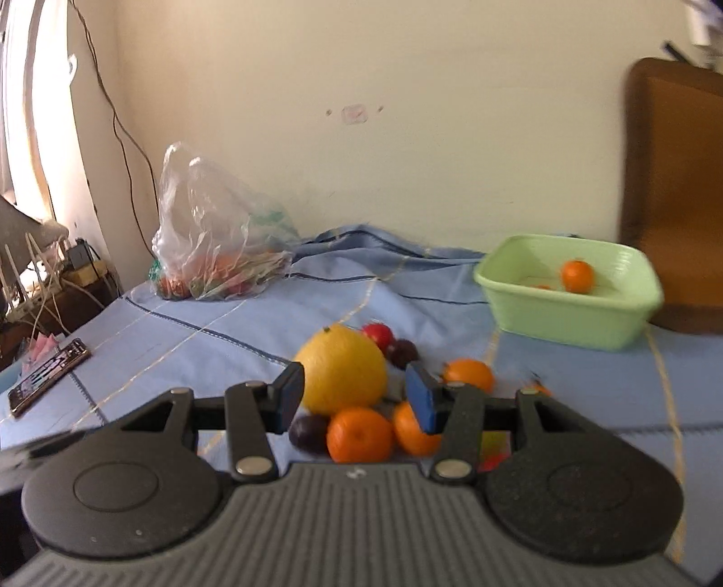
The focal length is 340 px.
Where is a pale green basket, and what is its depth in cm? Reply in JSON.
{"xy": [606, 319], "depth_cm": 20.0}
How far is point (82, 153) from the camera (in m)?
0.495
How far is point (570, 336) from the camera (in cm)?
22.9
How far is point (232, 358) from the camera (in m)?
0.303
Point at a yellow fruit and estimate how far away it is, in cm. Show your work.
Location: (345, 367)
Endpoints: (333, 324), (348, 407)
Apparent size = sqrt((348 - 333)**2 + (407 - 324)**2) = 84 px
Real size ~ 5.3 cm
Depth = focal length * real size / apparent size = 340 * 5.3 / 84 = 21.5 cm
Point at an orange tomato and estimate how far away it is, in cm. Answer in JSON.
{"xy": [576, 274], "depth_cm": 29.4}
